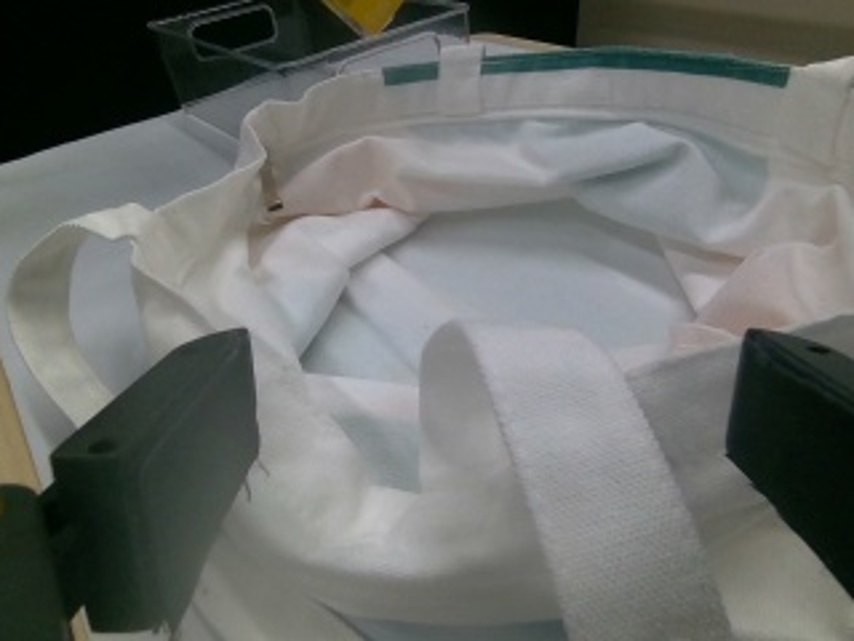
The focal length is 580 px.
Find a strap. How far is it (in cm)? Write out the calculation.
Position in the image: (596, 492)
Opposite edges: (529, 506), (666, 459)
Size in pixels = √((666 - 529)² + (506 - 459)²) = 145 px
Actual size ≈ 2.2 cm
Distance from the camera = focal length · actual size / size in pixels = 580 · 2.2 / 145 = 8.8 cm
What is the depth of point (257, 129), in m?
0.298
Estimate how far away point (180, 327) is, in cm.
18.7
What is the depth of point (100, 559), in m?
0.063
